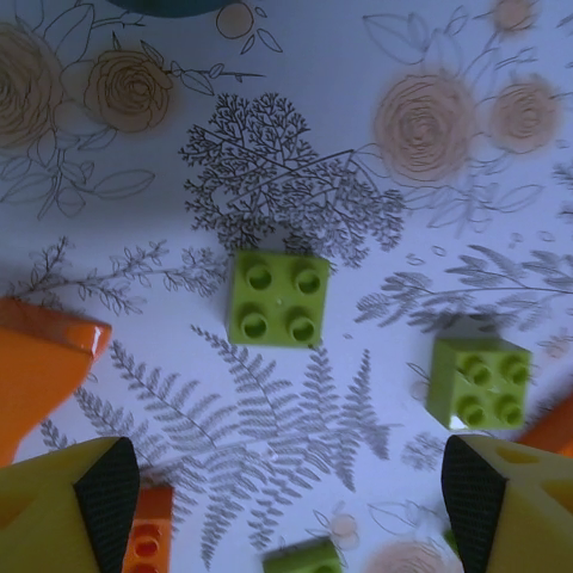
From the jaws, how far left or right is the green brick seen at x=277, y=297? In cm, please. 0.3 centimetres to the left
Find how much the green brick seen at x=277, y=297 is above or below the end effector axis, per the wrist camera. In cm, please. 0.1 centimetres up
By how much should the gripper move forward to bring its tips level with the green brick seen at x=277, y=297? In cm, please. 6.8 centimetres
